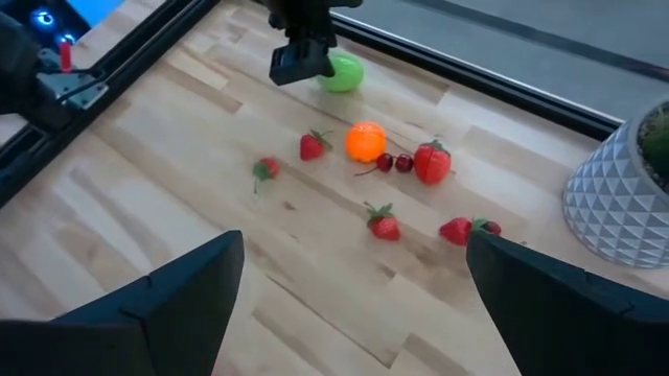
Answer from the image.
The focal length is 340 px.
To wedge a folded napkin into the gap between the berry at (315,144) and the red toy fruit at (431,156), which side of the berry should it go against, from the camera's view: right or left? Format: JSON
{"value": "right"}

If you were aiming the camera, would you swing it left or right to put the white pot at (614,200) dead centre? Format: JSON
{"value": "right"}

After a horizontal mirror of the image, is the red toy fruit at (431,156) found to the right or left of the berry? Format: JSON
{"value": "left"}

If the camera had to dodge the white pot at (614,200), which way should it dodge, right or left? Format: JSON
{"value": "left"}

